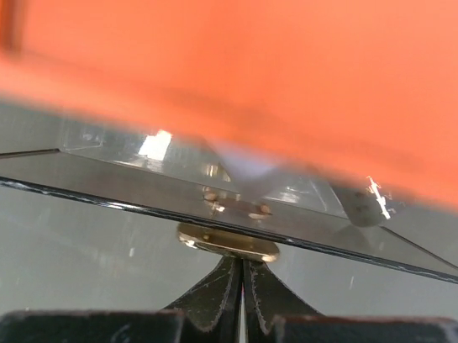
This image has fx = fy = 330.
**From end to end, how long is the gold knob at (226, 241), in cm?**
3.8

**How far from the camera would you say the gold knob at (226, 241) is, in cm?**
12.1

